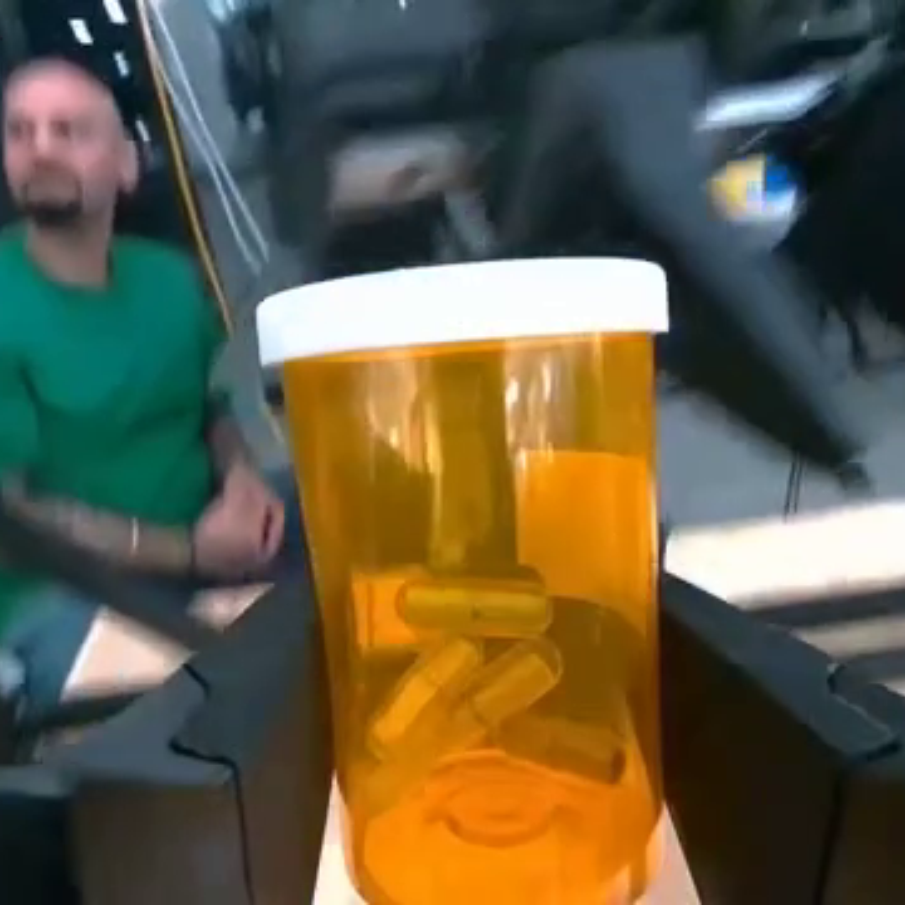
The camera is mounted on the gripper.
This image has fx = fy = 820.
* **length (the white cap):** 41 millimeters
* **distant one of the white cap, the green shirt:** the green shirt
